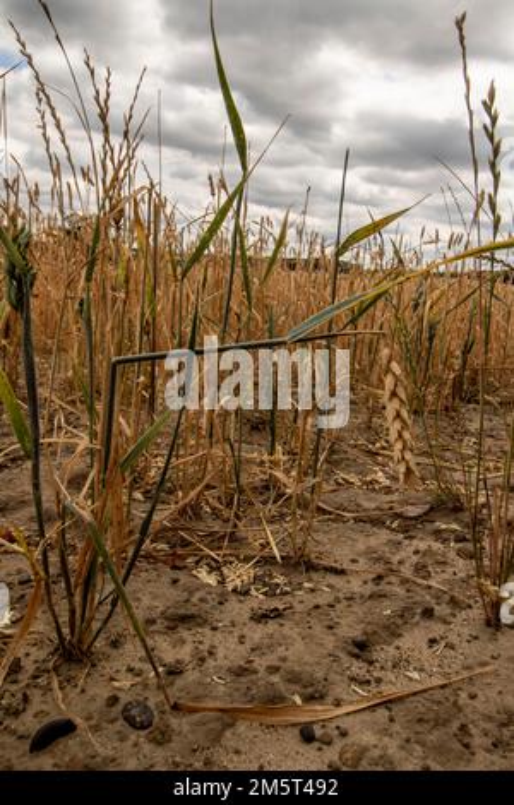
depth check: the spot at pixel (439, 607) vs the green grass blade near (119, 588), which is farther The spot at pixel (439, 607).
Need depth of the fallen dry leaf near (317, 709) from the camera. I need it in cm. Roughly 56.4 cm.
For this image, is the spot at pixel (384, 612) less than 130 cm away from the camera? Yes.
